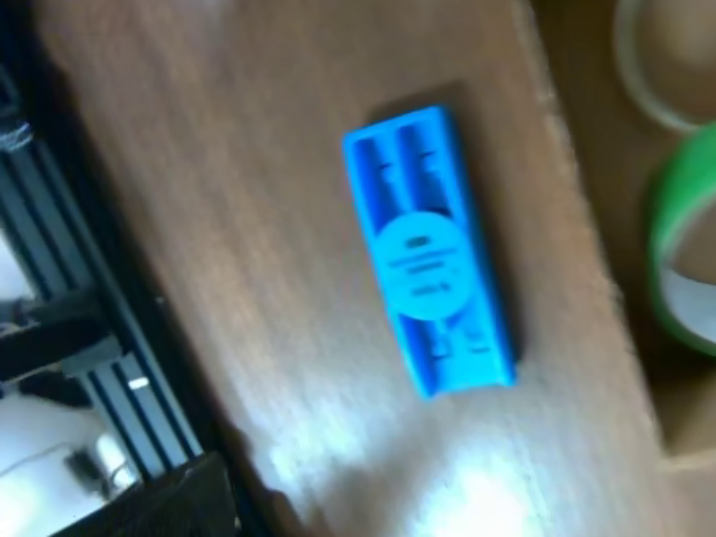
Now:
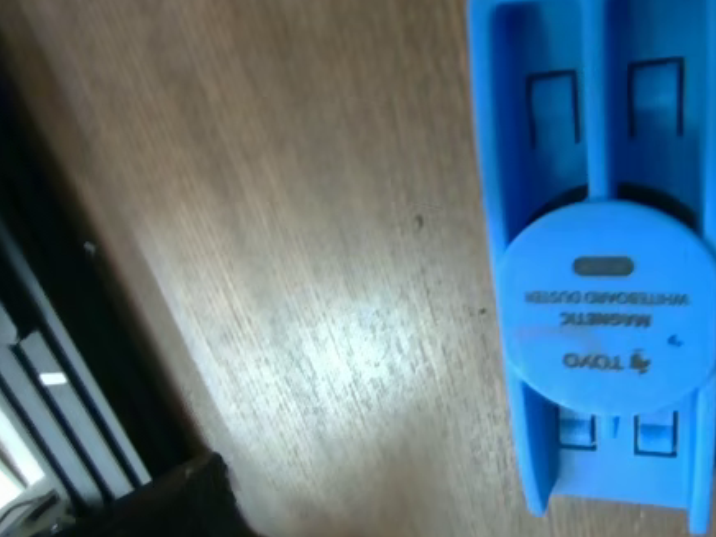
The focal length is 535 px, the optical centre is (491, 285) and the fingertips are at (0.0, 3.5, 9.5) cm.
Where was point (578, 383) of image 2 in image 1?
[421, 302]
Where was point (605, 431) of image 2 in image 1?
[452, 341]
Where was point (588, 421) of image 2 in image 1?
[443, 339]
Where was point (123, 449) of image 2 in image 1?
[183, 428]
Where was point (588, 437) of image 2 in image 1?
[446, 349]
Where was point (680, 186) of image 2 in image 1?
[444, 202]
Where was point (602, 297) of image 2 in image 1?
[420, 256]
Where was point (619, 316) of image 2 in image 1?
[429, 264]
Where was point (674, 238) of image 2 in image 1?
[442, 223]
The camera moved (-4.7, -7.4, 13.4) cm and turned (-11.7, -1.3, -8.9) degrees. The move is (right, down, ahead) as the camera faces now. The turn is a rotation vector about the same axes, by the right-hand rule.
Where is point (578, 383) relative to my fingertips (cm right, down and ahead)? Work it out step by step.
In image 1: (421, 302)
Lens distortion: small
Corrected for the turn = (421, 302) rotated by (11.7, 1.3, 8.9) degrees = (439, 182)
Shift in y = 182 − 383 = -201 px
Pixels from centre = 182 − 285 = -103 px
Depth = (focal length × move down − pixels from centre × move ahead) ÷ shift = (535 × (-7.4) − (-103) × 13.4) ÷ (-201) = (-3959 − (-1380.2)) ÷ (-201) = -2578.8 ÷ (-201) = 12.8 cm
Right of the camera = (x − centre x) × depth ÷ focal length = (578 − 491) × 12.8 ÷ 535 = 2.1 cm
Down from the camera = (y − centre y) × depth ÷ focal length = (383 − 285) × 12.8 ÷ 535 = 2.3 cm
Offset = (right, down, depth) − fingertips = (2.1, 2.3, 12.8) − (0.0, 3.5, 9.5) = (2.1, -1.2, 3.3) cm
If I closed now, would that point be between the fingertips? no
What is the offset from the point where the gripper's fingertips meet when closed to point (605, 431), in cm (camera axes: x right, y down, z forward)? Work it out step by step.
In image 1: (452, 341)
Lens distortion: small
Corrected for the turn = (452, 341) rotated by (11.7, 1.3, 8.9) degrees = (464, 226)
Shift in y = 226 − 431 = -205 px
Pixels from centre = 226 − 285 = -59 px
Depth = (focal length × move down − pixels from centre × move ahead) ÷ shift = (535 × (-7.4) − (-59) × 13.4) ÷ (-205) = (-3959 − (-790.6)) ÷ (-205) = -3168.4 ÷ (-205) = 15.5 cm
Right of the camera = (x − centre x) × depth ÷ focal length = (605 − 491) × 15.5 ÷ 535 = 3.3 cm
Down from the camera = (y − centre y) × depth ÷ focal length = (431 − 285) × 15.5 ÷ 535 = 4.2 cm
Offset = (right, down, depth) − fingertips = (3.3, 4.2, 15.5) − (0.0, 3.5, 9.5) = (3.3, 0.7, 6.0) cm
If I closed now, would that point be between the fingertips? no
